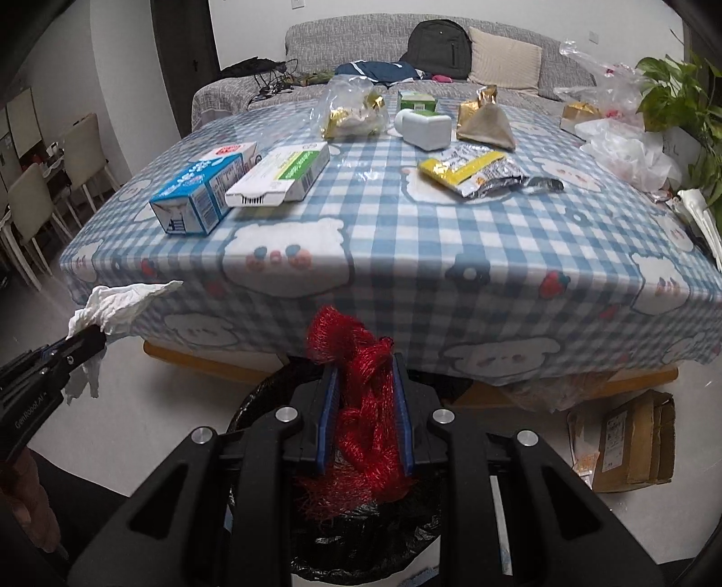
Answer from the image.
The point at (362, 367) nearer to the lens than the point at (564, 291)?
yes
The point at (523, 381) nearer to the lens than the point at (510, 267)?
no
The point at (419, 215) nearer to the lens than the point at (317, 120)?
yes
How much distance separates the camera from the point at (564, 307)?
17.5 centimeters
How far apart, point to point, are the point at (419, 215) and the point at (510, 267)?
7.6 centimeters
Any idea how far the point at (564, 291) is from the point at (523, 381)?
24.4 centimeters
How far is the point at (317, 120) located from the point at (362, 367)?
35.5 centimeters
